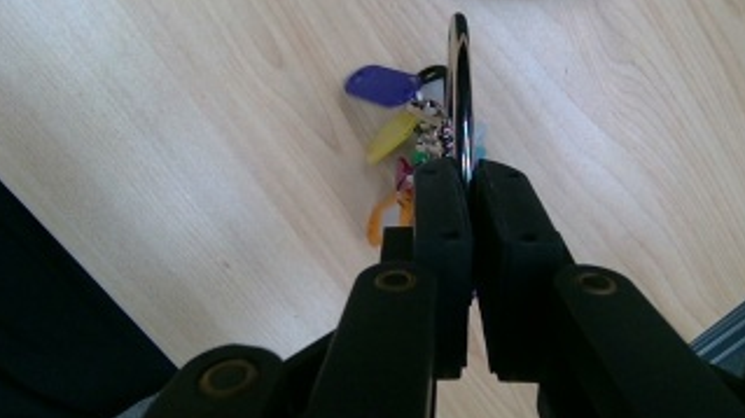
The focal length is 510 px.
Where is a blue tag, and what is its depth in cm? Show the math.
Location: (379, 85)
Edge pixels: (349, 78), (415, 94)
Span in pixels = sqrt((415 - 349)^2 + (94 - 78)^2) = 68 px
Real span: about 3.3 cm
Distance = focal length * real span / span in pixels = 510 * 3.3 / 68 = 24.8 cm
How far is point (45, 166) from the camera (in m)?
0.23
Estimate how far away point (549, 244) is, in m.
0.08
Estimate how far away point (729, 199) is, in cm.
31.0
